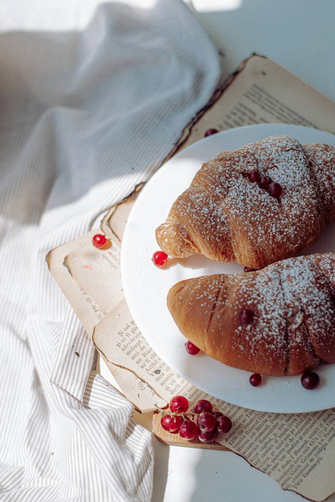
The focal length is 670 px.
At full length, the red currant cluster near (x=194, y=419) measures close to 52 mm.
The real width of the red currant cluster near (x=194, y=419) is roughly 28 mm.
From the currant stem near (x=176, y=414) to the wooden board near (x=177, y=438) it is 26 mm.
